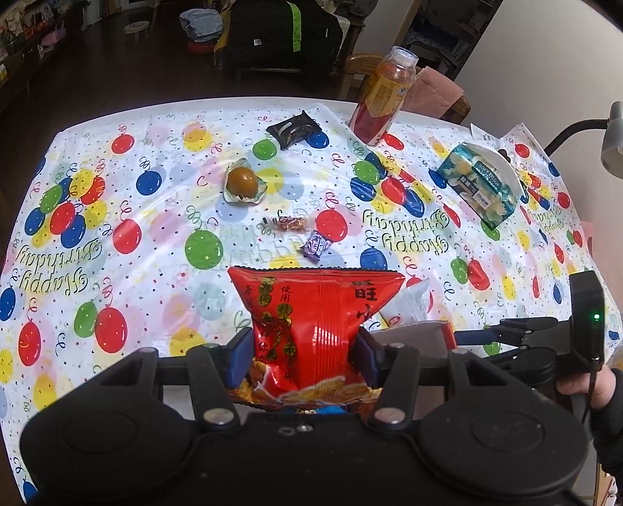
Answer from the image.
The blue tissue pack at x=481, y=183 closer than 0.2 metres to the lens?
Nope.

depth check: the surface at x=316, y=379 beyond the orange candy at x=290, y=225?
Nope.

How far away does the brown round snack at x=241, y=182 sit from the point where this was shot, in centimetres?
34.9

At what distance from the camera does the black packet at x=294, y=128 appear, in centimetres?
41.4

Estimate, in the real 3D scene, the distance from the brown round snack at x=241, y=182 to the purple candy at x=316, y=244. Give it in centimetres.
12.2

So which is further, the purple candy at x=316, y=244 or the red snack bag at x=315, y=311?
purple candy

